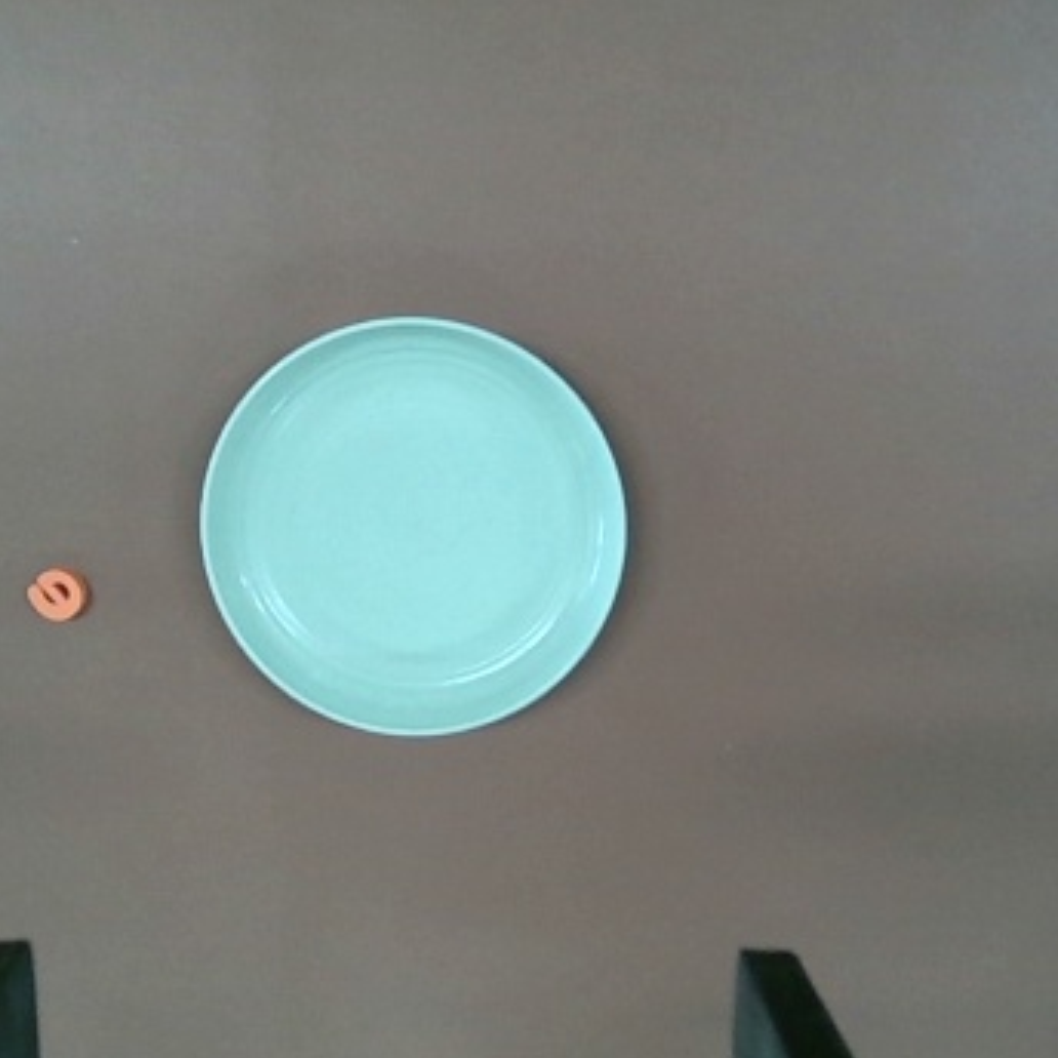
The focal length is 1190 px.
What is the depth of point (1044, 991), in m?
0.611
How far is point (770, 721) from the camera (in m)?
0.590
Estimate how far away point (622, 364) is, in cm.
56.1
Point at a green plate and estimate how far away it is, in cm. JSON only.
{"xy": [413, 530], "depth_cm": 57.6}
